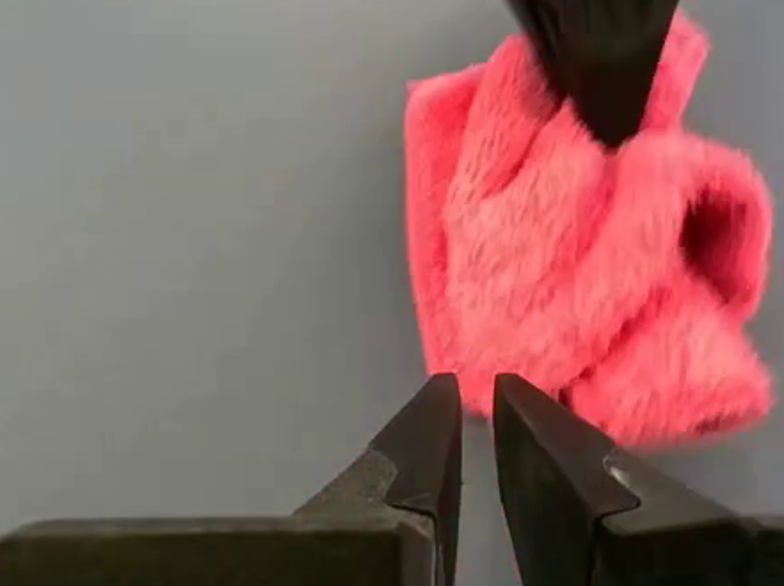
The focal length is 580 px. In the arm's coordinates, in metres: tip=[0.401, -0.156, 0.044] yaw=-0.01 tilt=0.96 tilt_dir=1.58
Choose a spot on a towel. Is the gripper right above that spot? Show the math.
Towel: pixel (587, 245)
Spot straight below the gripper: (466, 474)
Offset right in the image ≈ 0.029 m
Offset up in the image ≈ 0.040 m
Image right, in the arm's axes = (cos(yaw), sin(yaw)) = (cos(-0.01), sin(-0.01)) = (1.000, -0.010)
Image up, in the arm's axes = (-sin(yaw), cos(yaw)) = (0.010, 1.000)
Move = offset right · image right + offset up · image up = 0.029 · (1.000, -0.010) + 0.040 · (0.010, 1.000) = (0.029, 0.040) m
Goal = tip + move = (0.401, -0.156) + (0.029, 0.040) = (0.430, -0.116) m
Length of the move = √(0.029² + 0.040²) = 0.049 m
Lined up (within 0.02 m)? 0.049 ≥ 0.02, so no
